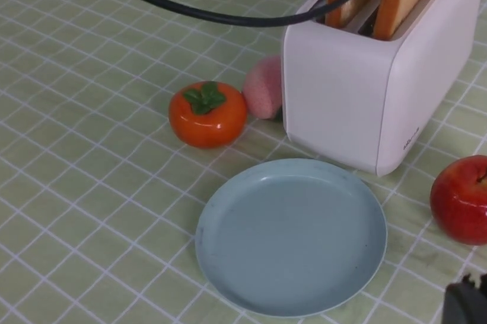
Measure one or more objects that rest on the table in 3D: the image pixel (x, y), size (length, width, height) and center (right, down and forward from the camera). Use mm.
1. blue-gray plate: [291, 237]; [183, 173, 16]; [48, 71, 537] mm

